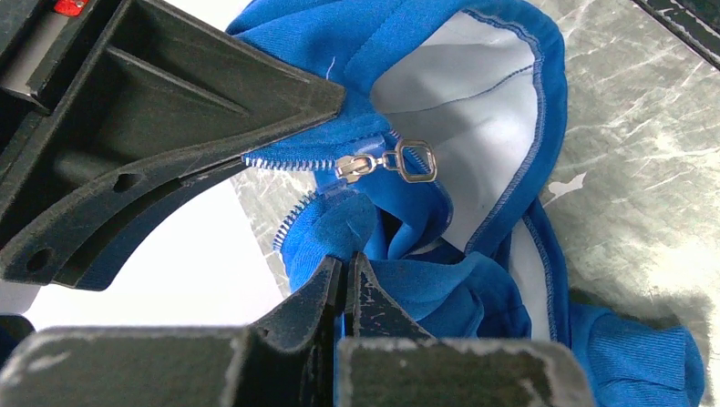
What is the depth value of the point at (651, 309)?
I'd say 29 cm.
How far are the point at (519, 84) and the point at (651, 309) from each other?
Roughly 20 cm.
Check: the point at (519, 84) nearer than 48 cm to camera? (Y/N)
Y
